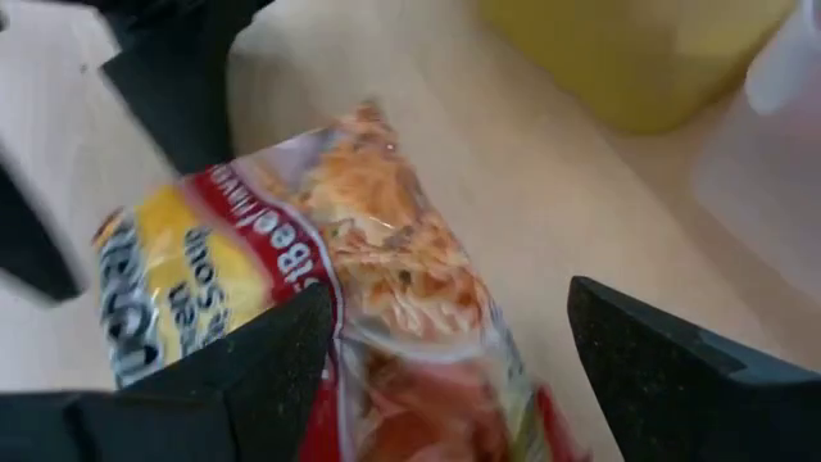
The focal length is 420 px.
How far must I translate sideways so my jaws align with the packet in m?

From here, 0.042 metres left.

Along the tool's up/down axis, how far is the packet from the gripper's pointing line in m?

Nudge it 0.018 metres up.

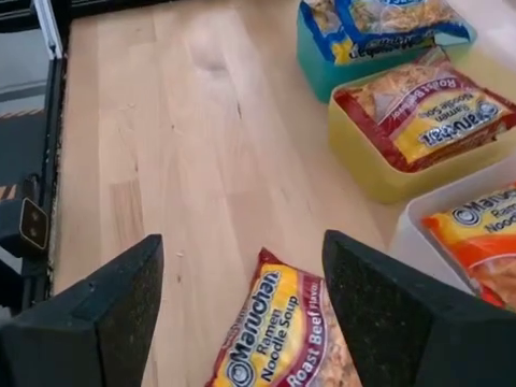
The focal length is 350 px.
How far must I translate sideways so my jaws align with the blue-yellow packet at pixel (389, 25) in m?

From here, 0.182 metres right.

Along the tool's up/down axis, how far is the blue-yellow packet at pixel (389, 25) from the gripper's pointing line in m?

Nudge it 0.094 metres up.

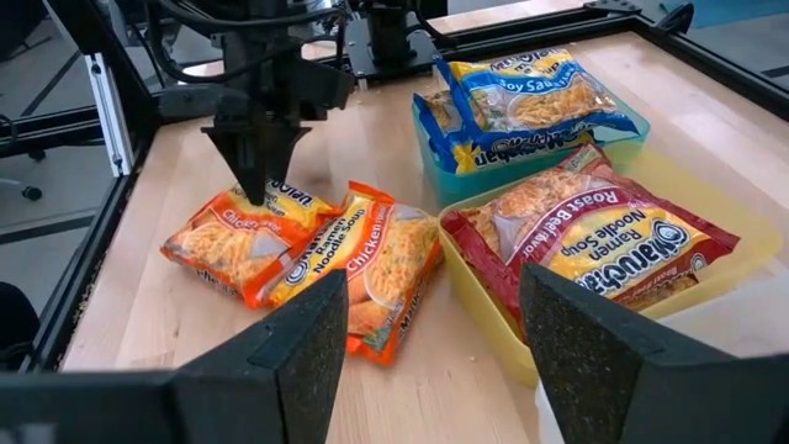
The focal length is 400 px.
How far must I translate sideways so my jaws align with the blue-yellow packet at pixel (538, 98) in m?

From here, 0.105 metres right.

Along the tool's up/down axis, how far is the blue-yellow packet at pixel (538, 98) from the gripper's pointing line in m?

Nudge it 0.036 metres up.

